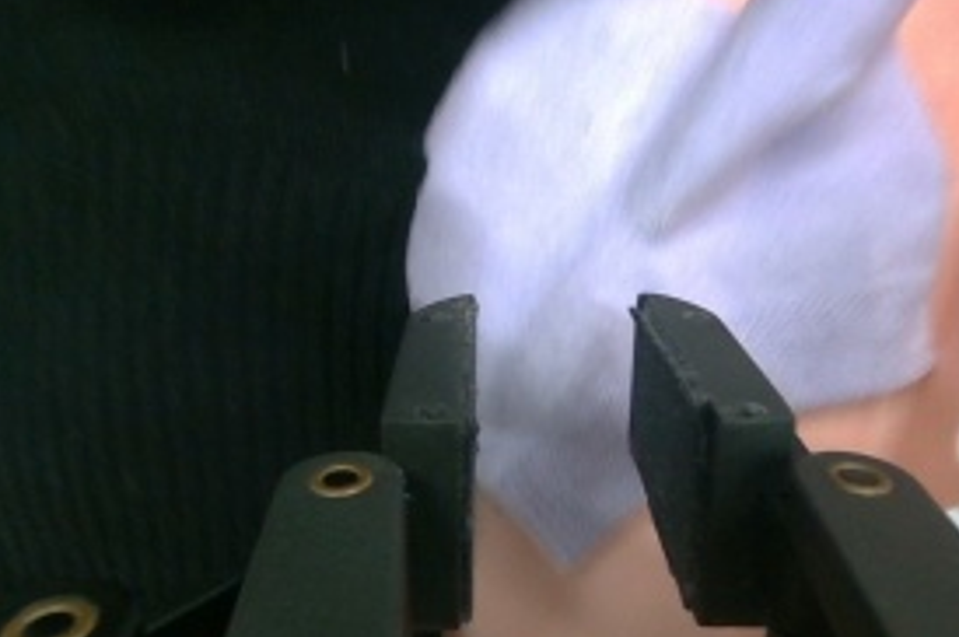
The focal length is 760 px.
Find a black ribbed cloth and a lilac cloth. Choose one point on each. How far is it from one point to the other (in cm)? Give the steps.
Black ribbed cloth: pixel (103, 253), depth ≈ 12.5 cm
Lilac cloth: pixel (701, 180), depth ≈ 12.0 cm
Gap in the image plane ≈ 9.8 cm
Depth gap = 12.5 - 12.0 = 0.5 cm
Total distance = √(gap in the image plane² + depth gap²) = √(9.8² + 0.5²) = 9.8 cm
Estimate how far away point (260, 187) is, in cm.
12.4
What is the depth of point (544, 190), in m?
0.125
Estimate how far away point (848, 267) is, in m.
0.120
